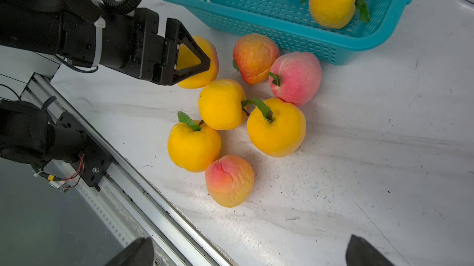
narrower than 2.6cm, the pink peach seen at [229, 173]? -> No.
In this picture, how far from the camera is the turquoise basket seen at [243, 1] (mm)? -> I'd estimate 408mm.
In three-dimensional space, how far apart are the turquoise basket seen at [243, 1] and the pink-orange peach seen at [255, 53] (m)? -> That's roughly 0.174m.
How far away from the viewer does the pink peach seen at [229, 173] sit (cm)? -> Looks like 26.6cm.
